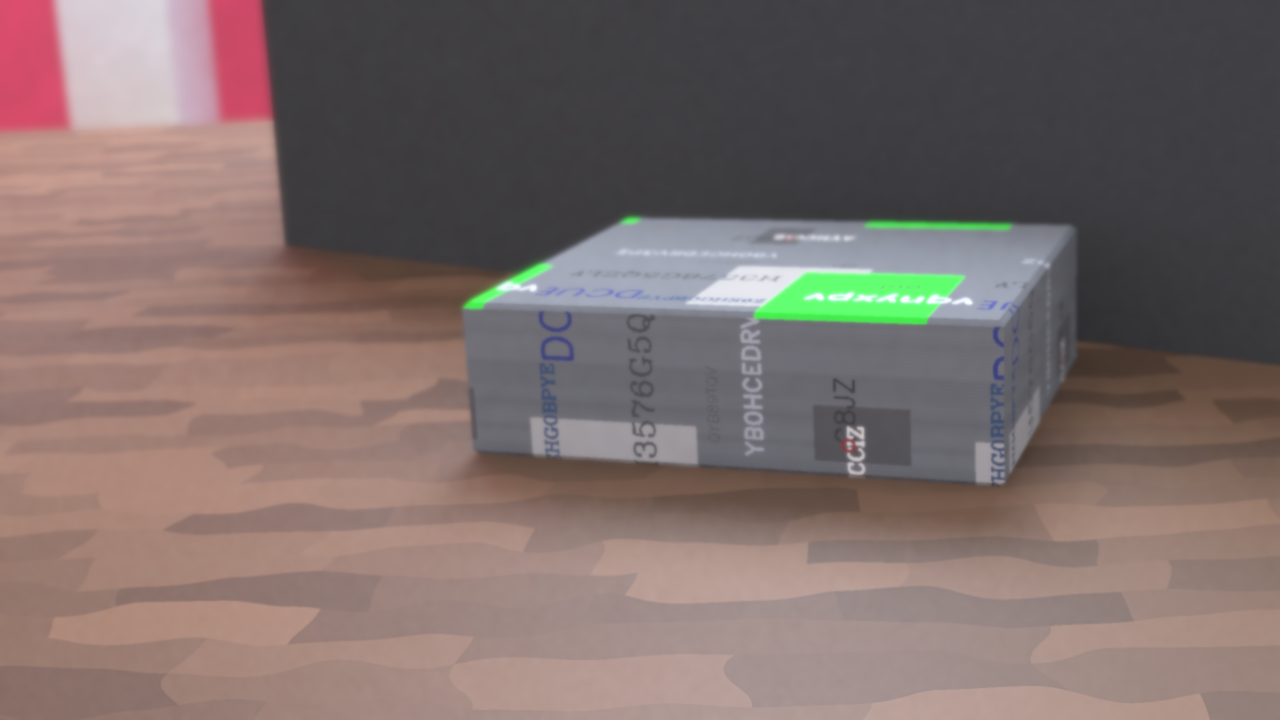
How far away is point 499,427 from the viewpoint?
30.4cm

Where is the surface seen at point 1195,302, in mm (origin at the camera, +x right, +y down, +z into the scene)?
(99, -10, 341)

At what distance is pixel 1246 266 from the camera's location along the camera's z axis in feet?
1.093

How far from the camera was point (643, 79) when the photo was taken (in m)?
0.407

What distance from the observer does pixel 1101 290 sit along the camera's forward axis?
35.2 cm

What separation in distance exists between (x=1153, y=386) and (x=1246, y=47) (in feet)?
0.196

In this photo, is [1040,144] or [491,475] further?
[1040,144]

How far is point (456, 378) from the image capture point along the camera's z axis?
0.354 meters

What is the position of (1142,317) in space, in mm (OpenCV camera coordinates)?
(91, -8, 348)

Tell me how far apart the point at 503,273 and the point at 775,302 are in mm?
164

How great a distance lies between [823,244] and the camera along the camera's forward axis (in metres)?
0.331

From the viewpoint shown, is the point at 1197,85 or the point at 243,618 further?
the point at 1197,85

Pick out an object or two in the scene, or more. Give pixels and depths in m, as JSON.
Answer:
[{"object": "box", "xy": [780, 348], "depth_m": 0.284}]

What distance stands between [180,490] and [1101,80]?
0.575 feet

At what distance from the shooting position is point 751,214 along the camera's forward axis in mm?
398

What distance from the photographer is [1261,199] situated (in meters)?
0.329

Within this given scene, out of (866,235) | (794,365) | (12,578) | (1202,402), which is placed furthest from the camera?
(866,235)

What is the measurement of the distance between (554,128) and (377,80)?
0.185ft
